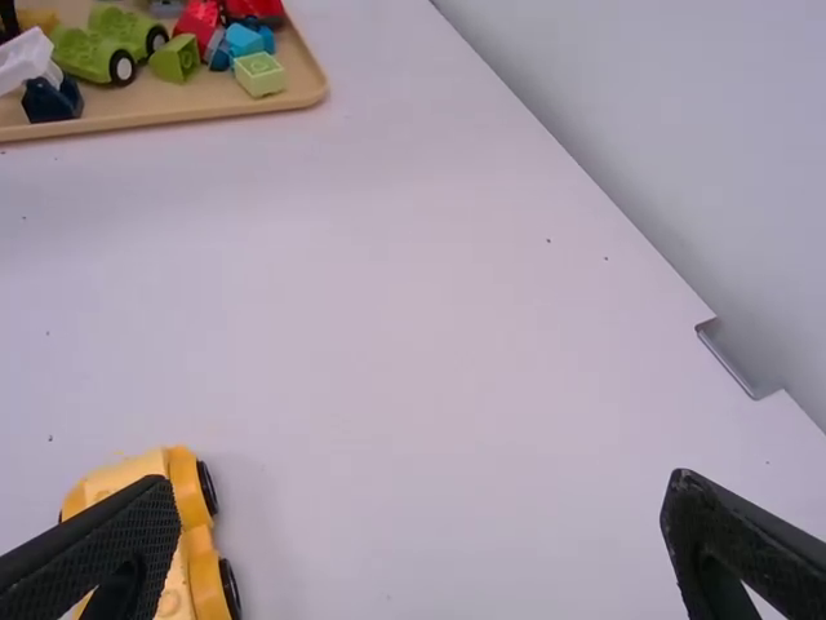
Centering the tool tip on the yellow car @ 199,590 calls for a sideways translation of 0.087 m left.
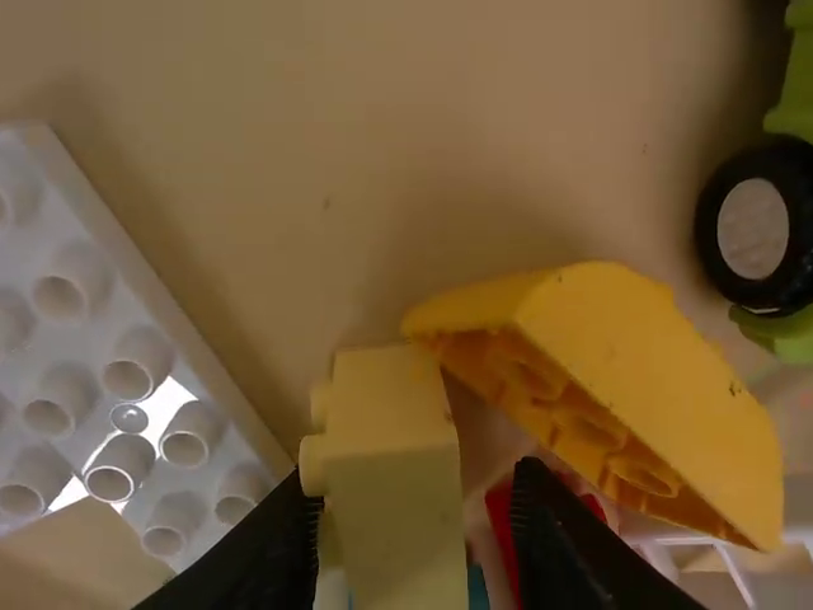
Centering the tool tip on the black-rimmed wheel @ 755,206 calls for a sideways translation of 0.057 m right.
